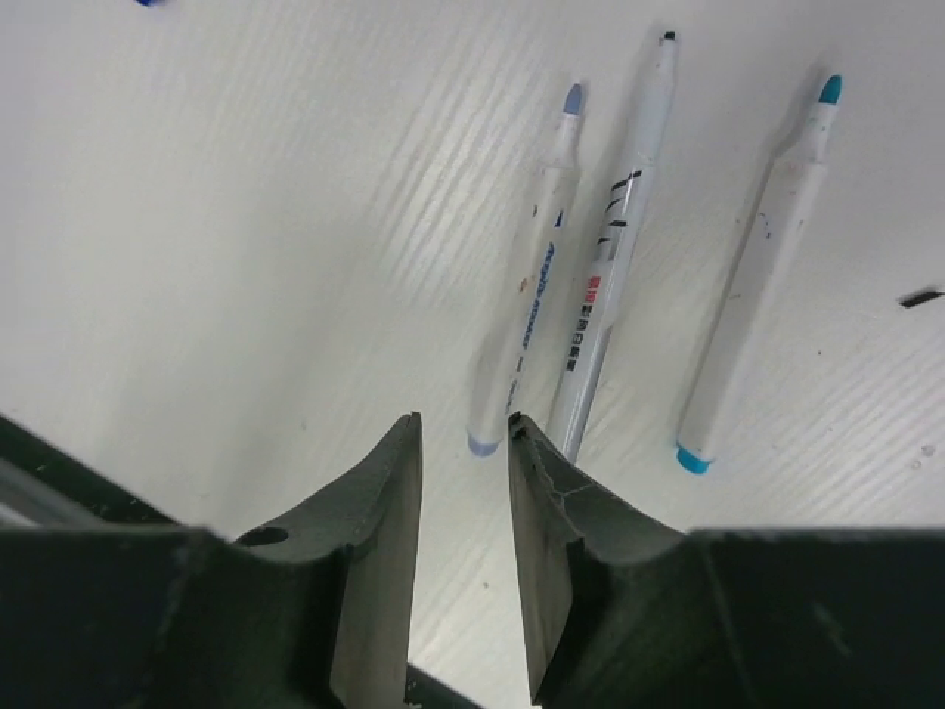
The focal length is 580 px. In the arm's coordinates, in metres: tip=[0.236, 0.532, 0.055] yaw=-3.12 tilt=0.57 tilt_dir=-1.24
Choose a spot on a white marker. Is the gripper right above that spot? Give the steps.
White marker: pixel (499, 368)
Where the gripper would land: (486, 374)
Offset right in the image ≈ 0.005 m
Offset up in the image ≈ 0.003 m
Image right, in the arm's axes = (cos(yaw), sin(yaw)) = (cos(-3.12), sin(-3.12)) = (-1.000, -0.022)
Image up, in the arm's axes = (-sin(yaw), cos(yaw)) = (0.022, -1.000)
Move = offset right × image right + offset up × image up = 0.005 × (-1.000, -0.022) + 0.003 × (0.022, -1.000) = (-0.005, -0.003) m
Goal = tip + move = (0.236, 0.532) + (-0.005, -0.003) = (0.231, 0.529) m
Distance to move = √((-0.005)² + (-0.003)²) = 0.006 m
Lined up (within 0.02 m)? 0.006 < 0.02, so yes
